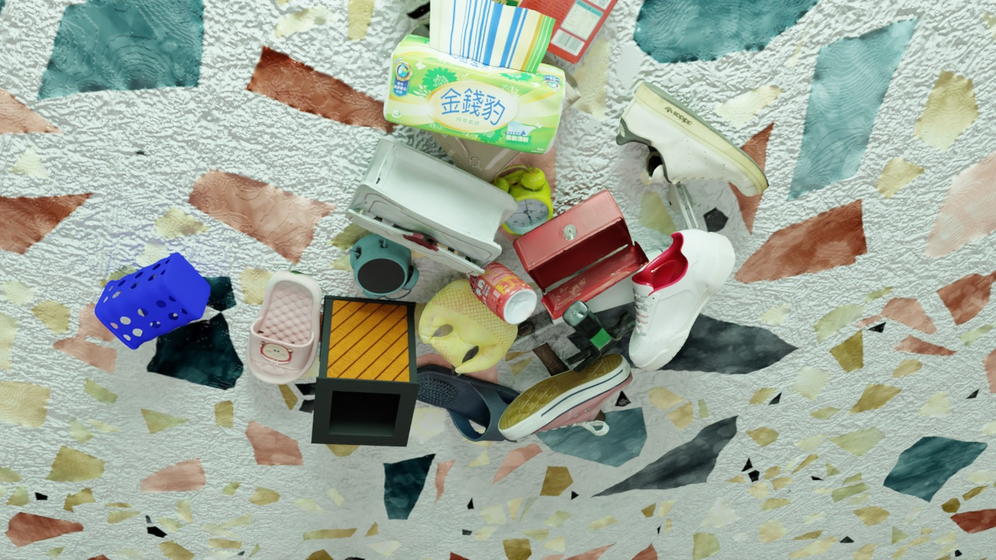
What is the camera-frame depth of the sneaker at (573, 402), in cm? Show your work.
Opposite edges: (498, 427), (631, 374)
Physical size across the line of sight ≈ 23.8 cm
Size in pixels = √((631 − 498)² + (427 − 374)²) = 143 px
Focal length ≈ 710 px
Distance from the camera = focal length × physical size ÷ size in pixels = 710 × 23.8 ÷ 143 = 118.2 cm
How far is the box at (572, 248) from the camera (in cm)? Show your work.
Opposite edges: (532, 280), (627, 225)
Physical size across the line of sight ≈ 15.4 cm
Size in pixels = √((627 − 532)² + (280 − 225)²) = 110 px
Distance from the camera = focal length × physical size ÷ size in pixels = 710 × 15.4 ÷ 110 = 99.4 cm
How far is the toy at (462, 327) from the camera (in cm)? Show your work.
Opposite edges: (431, 298), (499, 361)
Physical size across the line of sight ≈ 14.3 cm
Size in pixels = √((499 − 431)² + (361 − 298)²) = 93 px
Distance from the camera = focal length × physical size ÷ size in pixels = 710 × 14.3 ÷ 93 = 109.2 cm
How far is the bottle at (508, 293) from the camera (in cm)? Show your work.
Opposite edges: (471, 275), (525, 320)
Physical size across the line of sight ≈ 10.1 cm
Size in pixels = √((525 − 471)² + (320 − 275)²) = 70 px
Distance from the camera = focal length × physical size ÷ size in pixels = 710 × 10.1 ÷ 70 = 102.4 cm
